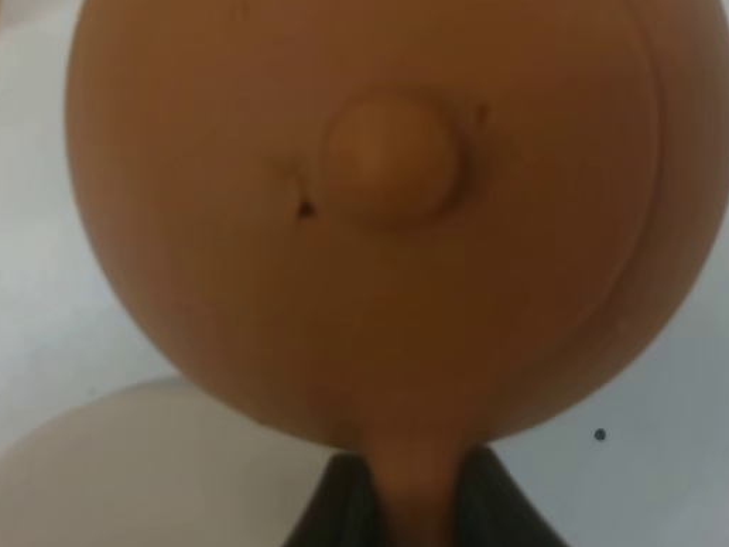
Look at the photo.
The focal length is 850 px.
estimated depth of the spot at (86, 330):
201 mm
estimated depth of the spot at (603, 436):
210 mm
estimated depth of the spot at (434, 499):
105 mm
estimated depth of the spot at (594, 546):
211 mm
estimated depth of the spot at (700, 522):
213 mm
